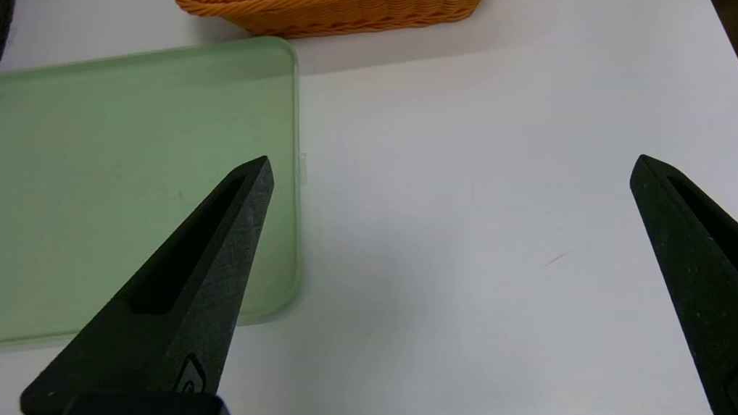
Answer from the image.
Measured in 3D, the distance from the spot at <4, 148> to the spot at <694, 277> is 56.3 centimetres.
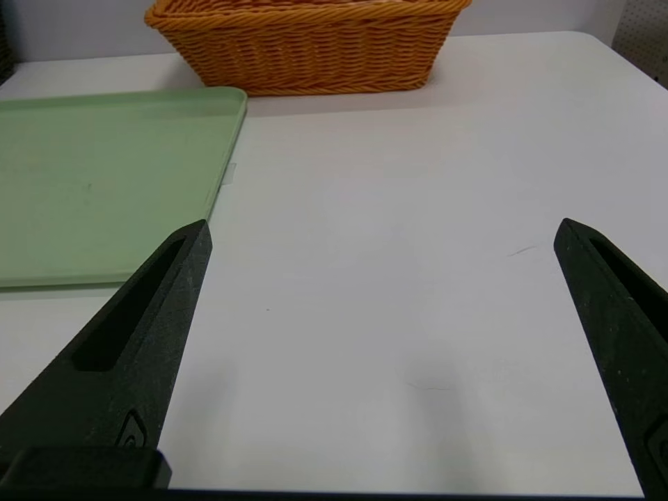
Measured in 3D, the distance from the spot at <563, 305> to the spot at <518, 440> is 8.4 centimetres.
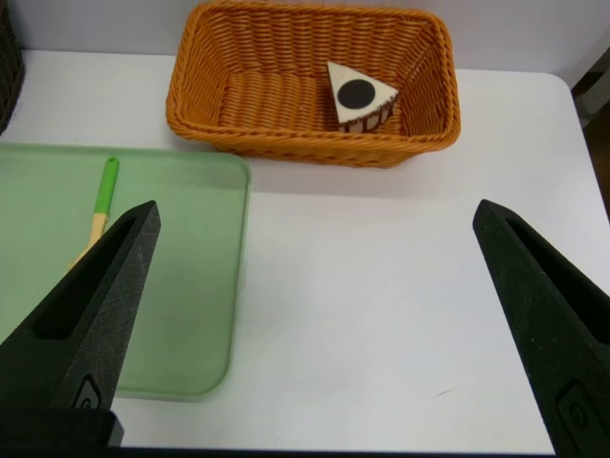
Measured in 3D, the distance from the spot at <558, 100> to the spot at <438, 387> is 41.3 centimetres.
